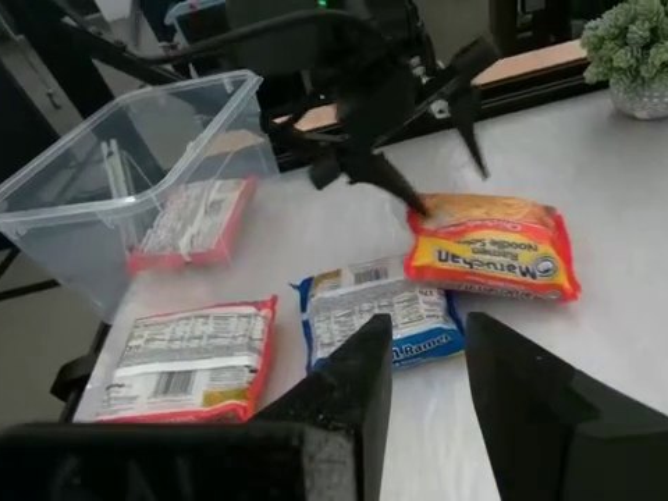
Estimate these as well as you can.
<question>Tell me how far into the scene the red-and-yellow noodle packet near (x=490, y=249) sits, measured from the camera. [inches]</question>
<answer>13.7</answer>
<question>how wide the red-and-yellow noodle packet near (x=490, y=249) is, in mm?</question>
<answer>124</answer>
